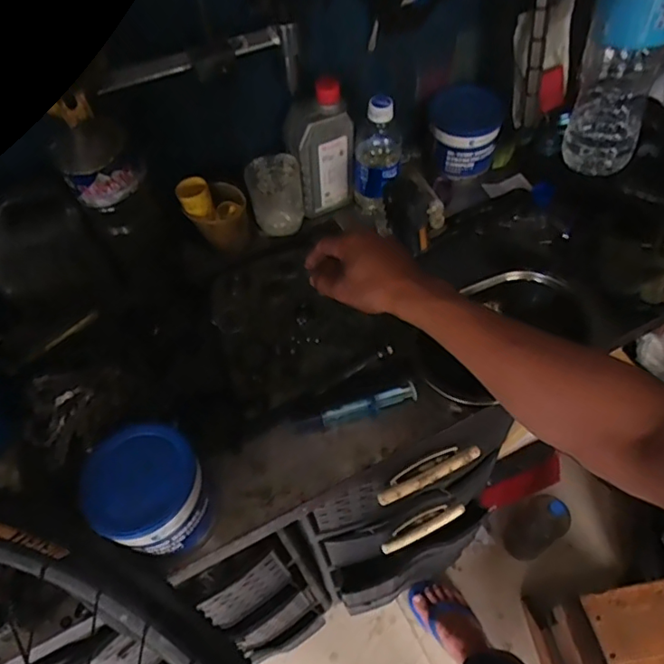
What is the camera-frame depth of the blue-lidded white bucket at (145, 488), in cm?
50.5
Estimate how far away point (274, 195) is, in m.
0.70
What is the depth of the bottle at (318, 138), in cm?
71.9
